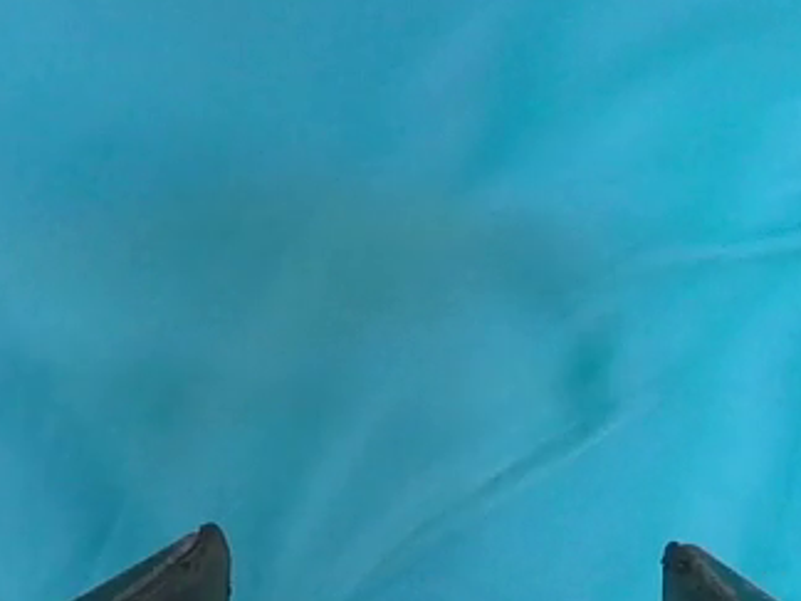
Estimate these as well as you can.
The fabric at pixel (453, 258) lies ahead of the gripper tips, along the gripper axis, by 12 cm.
